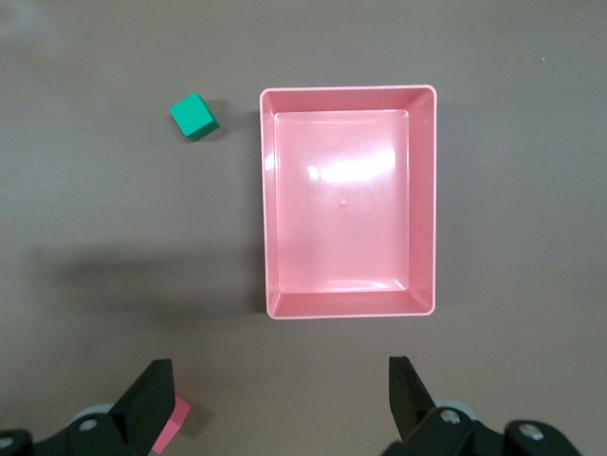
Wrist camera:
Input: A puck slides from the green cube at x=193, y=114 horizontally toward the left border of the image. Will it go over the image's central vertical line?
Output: No
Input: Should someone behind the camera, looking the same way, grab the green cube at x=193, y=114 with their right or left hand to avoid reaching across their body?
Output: Left
